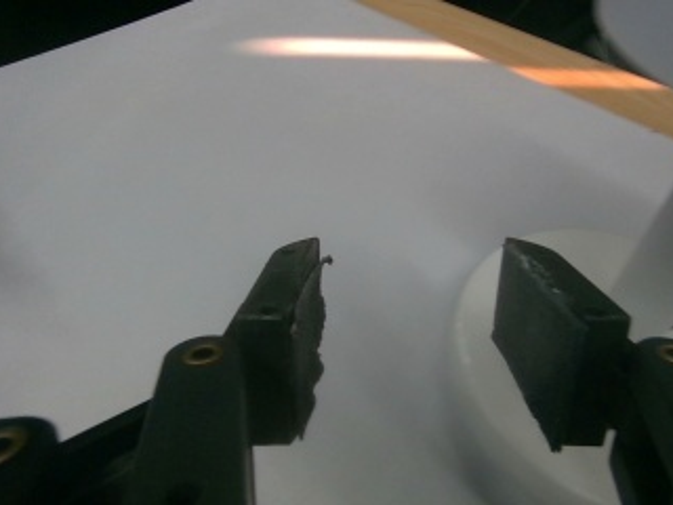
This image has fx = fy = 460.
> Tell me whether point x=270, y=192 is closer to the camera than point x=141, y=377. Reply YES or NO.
NO
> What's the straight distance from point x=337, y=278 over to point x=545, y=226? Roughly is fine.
~12 centimetres
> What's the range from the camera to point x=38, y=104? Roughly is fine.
~34 centimetres
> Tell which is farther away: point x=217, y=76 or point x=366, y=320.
point x=217, y=76
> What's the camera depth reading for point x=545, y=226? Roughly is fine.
~24 centimetres
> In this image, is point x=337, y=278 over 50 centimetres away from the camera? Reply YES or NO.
NO
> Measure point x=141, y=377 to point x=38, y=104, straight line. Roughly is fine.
~25 centimetres
